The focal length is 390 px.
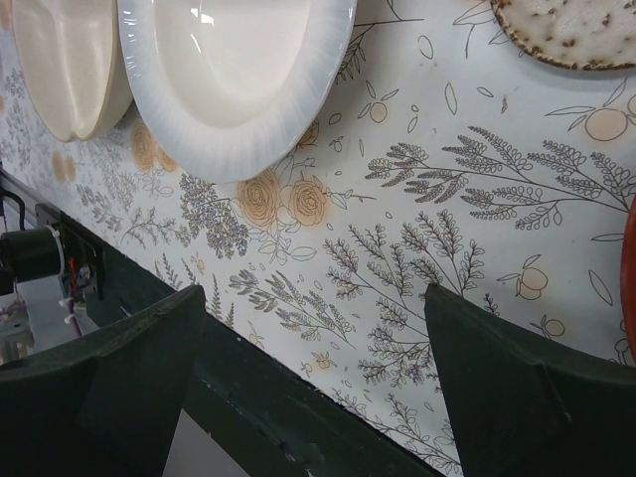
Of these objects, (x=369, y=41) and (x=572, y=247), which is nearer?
(x=572, y=247)

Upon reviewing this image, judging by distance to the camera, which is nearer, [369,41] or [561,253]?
[561,253]

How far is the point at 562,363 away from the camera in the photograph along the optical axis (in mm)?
74

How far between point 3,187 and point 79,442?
0.78m

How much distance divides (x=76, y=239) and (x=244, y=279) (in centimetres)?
30.3

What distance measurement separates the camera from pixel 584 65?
12.2cm

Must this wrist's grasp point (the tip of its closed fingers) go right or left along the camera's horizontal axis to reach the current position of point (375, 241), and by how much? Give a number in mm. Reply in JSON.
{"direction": "right", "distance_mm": 30}

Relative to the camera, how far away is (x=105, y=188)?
0.39 m

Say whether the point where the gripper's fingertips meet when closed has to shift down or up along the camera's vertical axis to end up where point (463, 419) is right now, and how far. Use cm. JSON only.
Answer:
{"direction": "down", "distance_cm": 3.0}

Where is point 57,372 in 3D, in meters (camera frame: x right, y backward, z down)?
(-0.045, -0.067, 0.022)

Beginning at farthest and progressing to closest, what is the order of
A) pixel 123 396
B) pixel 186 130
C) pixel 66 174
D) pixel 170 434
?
pixel 66 174 > pixel 186 130 > pixel 170 434 > pixel 123 396

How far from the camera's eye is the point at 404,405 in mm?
205

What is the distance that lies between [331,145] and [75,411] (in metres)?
0.17

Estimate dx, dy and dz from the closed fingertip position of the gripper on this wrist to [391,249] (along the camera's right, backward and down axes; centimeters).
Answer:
(3.7, -4.3, -1.6)

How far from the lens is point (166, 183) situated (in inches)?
12.39

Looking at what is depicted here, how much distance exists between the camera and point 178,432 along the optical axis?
1.292 feet

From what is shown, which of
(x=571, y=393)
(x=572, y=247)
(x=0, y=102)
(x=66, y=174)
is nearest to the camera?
(x=571, y=393)

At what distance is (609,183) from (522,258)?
0.130ft

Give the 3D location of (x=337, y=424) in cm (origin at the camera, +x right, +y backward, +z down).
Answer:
(1.2, -24.3, 11.3)

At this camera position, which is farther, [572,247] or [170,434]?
[572,247]

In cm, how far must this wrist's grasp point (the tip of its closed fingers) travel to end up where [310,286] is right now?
8.4

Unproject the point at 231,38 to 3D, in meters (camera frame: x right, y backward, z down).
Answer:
(-0.050, -0.224, -0.118)

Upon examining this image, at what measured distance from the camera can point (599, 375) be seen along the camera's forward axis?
64 millimetres

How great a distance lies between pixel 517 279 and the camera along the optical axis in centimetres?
15.7

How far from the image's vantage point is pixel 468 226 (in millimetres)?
166

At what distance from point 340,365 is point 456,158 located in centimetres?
13.4

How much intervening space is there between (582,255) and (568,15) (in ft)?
0.27
